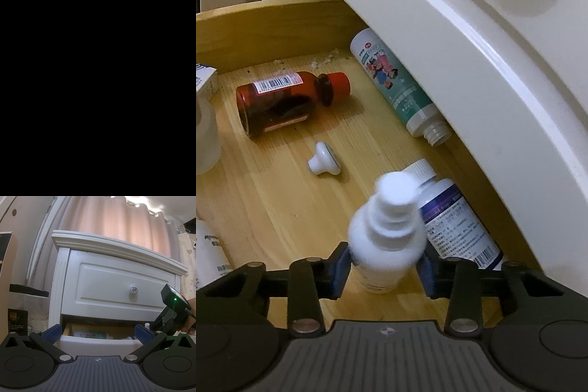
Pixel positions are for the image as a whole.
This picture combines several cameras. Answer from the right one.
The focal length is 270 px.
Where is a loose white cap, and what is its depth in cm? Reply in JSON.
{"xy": [324, 159], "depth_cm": 20.8}
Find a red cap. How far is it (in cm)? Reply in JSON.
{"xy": [339, 86], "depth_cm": 23.2}
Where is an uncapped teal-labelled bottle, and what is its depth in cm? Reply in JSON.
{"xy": [395, 85], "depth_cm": 25.7}
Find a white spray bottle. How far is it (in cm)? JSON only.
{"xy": [384, 240], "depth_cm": 10.1}
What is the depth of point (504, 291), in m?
0.078
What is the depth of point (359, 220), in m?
0.112
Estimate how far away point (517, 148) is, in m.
0.093
